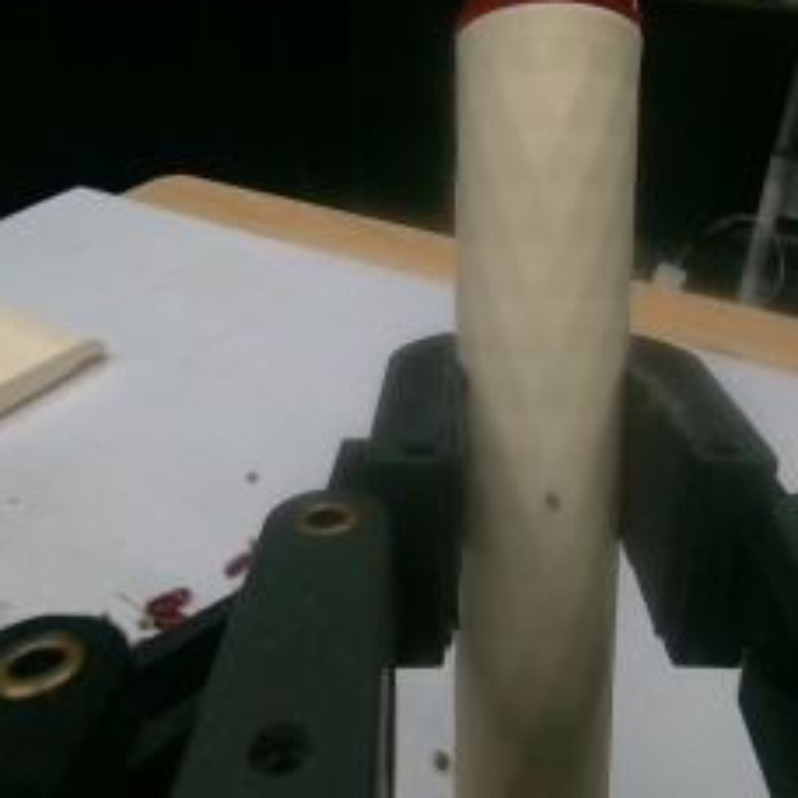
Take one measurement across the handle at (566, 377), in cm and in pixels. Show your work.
True size: about 1.9 cm
Edges: (467, 377), (621, 377)
Size in pixels = 621 - 467 = 154 px
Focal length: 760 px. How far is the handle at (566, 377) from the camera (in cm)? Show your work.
Depth = focal length * true size / size in pixels = 760 * 1.9 / 154 = 9.4 cm
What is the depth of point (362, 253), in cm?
58.8
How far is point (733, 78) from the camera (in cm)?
162.0
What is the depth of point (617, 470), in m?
0.095
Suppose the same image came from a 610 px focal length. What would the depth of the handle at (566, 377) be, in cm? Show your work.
Depth = focal length * true size / size in pixels = 610 * 1.9 / 154 = 7.5 cm
